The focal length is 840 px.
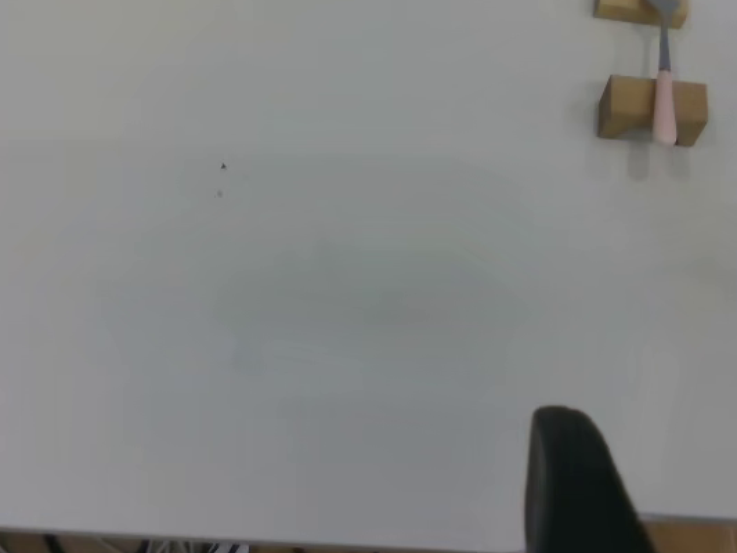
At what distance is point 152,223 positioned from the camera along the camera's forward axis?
1.748ft

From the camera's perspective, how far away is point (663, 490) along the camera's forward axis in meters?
0.46

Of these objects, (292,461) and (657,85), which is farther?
(657,85)

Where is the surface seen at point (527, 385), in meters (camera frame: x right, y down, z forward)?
(0.091, 0.062, 0.486)

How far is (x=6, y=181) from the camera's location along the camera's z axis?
0.55 metres

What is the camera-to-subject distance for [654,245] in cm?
52.5

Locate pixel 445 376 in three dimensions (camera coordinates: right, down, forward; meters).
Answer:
(0.045, 0.058, 0.488)

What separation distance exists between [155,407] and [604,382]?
256 millimetres

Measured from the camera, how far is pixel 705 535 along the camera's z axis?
126.9 centimetres

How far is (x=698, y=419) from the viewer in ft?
1.57

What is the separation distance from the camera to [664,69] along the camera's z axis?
1.809 ft

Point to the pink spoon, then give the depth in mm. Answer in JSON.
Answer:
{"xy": [663, 76], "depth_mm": 532}

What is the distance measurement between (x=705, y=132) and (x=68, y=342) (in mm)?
423

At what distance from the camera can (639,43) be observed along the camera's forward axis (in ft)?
1.94

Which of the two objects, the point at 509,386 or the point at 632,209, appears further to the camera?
the point at 632,209

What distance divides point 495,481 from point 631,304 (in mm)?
137

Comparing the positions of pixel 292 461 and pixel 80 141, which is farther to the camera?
pixel 80 141

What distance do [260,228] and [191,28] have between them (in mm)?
170
